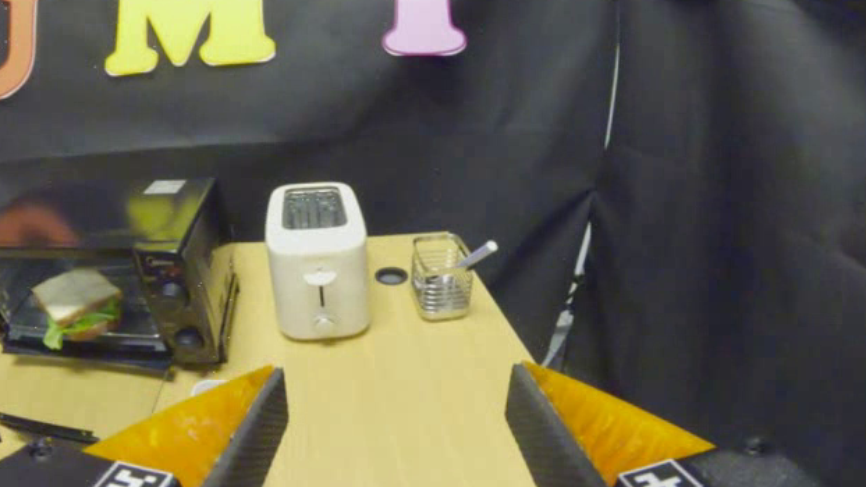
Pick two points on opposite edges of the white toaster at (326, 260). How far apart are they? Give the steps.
Actual size ≈ 11.7 cm
Endpoints: (268, 262), (364, 259)
Size in the image = sqrt((364 - 268)^2 + (262 - 259)^2) = 96 px
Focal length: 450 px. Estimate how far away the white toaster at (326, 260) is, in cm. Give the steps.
Distance from the camera = focal length * actual size / size in the image = 450 * 11.7 / 96 = 54.8 cm
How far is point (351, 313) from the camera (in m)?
0.57
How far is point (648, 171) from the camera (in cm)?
80.6
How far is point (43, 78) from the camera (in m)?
0.67
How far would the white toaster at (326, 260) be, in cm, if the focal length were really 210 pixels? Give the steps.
Distance from the camera = focal length * actual size / size in the image = 210 * 11.7 / 96 = 25.6 cm
